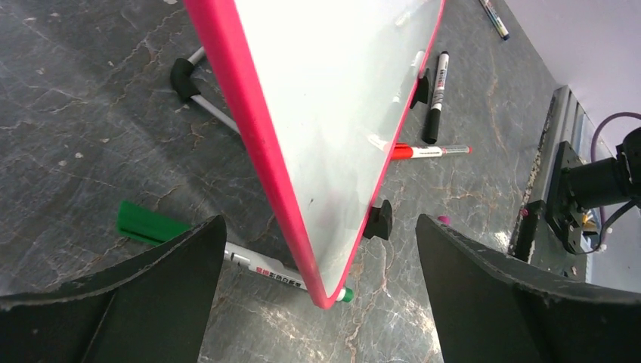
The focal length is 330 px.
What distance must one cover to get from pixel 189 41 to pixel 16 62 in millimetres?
86

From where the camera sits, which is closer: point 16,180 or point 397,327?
point 16,180

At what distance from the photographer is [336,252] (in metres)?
0.162

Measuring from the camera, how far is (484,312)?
0.086m

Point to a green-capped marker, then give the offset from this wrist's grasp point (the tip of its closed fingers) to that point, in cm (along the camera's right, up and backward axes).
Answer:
(264, 266), offset (-3.2, -2.8, -3.2)

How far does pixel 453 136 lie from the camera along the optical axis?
1.163 feet

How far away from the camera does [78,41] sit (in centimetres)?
17.1

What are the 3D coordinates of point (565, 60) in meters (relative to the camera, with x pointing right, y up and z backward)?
(0.472, 0.243, -0.640)

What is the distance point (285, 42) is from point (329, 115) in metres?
0.041

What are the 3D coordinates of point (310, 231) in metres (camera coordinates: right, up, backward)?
(-0.006, -0.017, -0.116)

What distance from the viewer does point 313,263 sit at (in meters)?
0.129

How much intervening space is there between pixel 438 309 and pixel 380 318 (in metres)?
0.118

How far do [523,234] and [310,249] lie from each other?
1.248ft

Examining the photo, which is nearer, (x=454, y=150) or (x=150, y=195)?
(x=150, y=195)

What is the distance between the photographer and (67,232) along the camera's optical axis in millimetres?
145

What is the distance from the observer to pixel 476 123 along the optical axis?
0.393 metres

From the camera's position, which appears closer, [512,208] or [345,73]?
[345,73]

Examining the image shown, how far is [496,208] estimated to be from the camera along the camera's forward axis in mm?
360
